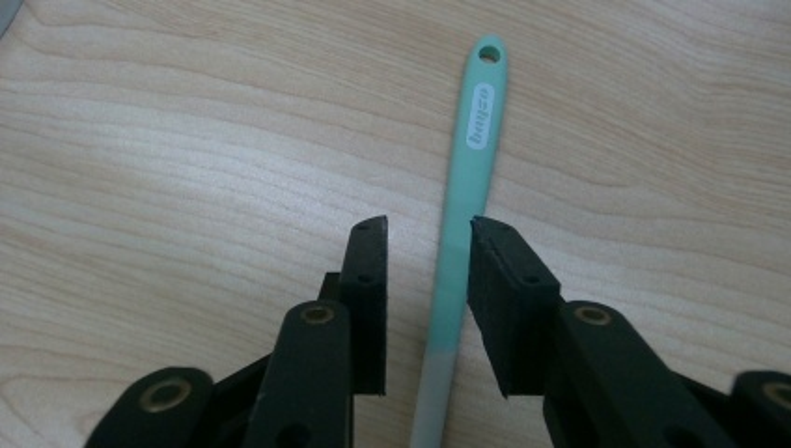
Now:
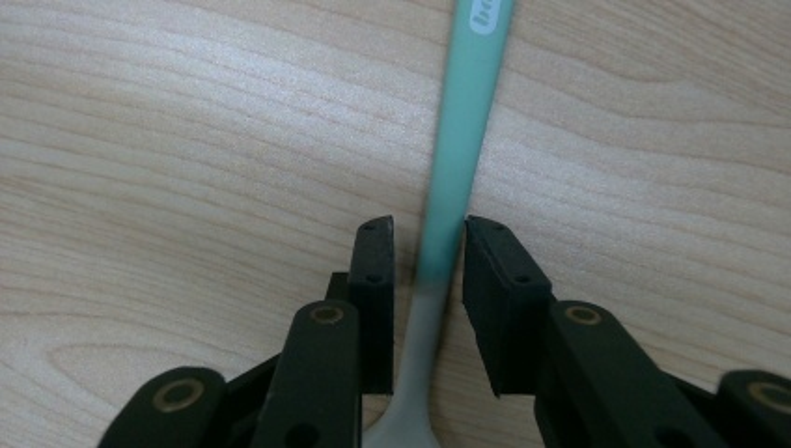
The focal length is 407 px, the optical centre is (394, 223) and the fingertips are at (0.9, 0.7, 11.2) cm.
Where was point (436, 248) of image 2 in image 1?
[445, 318]
